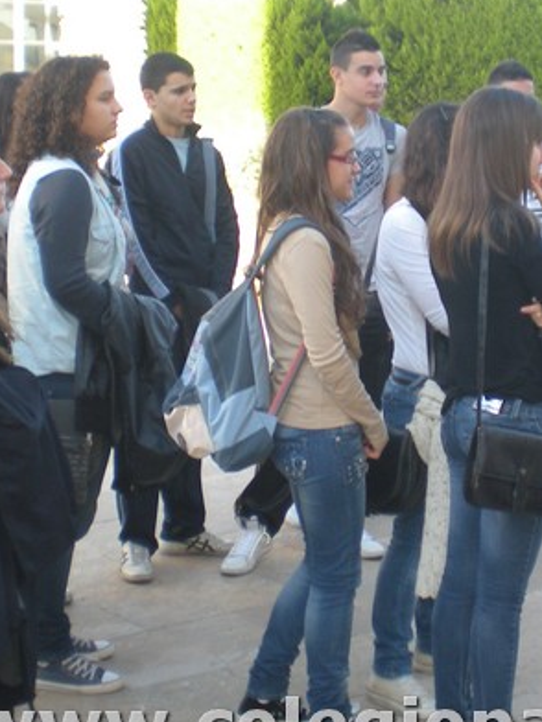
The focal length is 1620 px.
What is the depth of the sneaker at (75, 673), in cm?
436.6
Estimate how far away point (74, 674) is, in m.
4.316
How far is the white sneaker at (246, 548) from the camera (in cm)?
555.4
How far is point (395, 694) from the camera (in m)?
4.282
